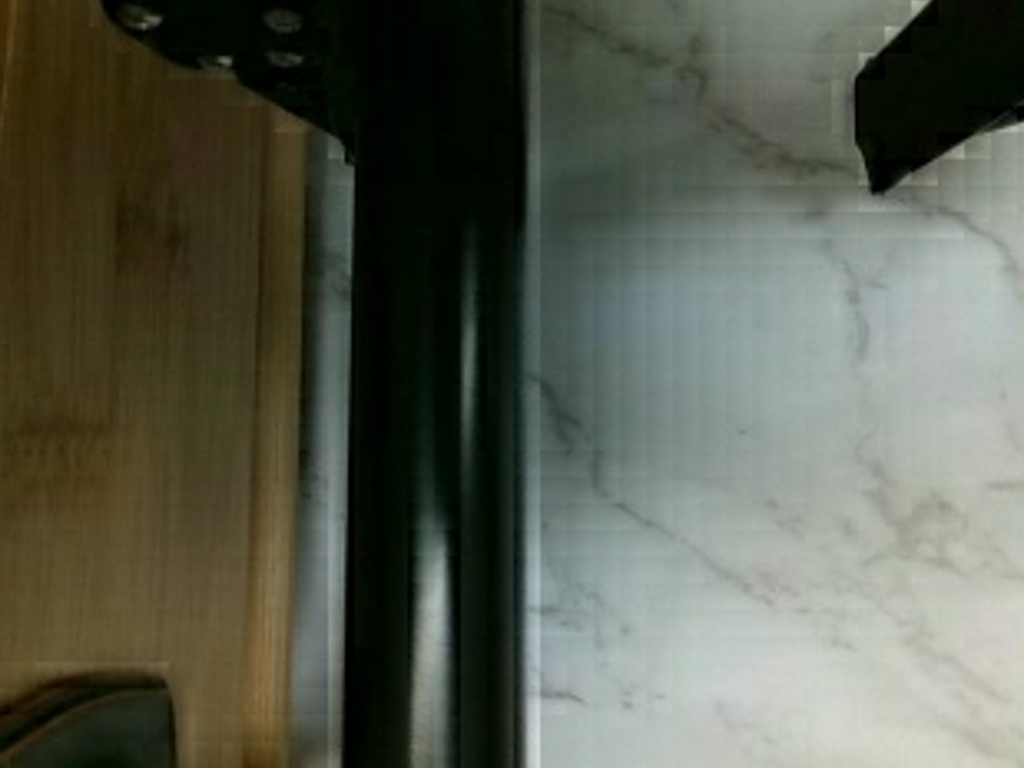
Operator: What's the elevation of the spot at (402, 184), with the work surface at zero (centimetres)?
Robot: 9.4 cm
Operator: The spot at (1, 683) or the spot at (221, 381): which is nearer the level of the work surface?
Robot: the spot at (221, 381)
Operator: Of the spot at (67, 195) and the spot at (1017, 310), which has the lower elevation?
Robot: the spot at (1017, 310)
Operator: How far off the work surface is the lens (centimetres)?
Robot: 20.6 cm
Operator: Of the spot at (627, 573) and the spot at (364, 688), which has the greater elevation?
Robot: the spot at (364, 688)
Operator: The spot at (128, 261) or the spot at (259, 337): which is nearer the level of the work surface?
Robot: the spot at (259, 337)
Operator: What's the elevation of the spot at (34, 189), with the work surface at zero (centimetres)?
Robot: 9.7 cm
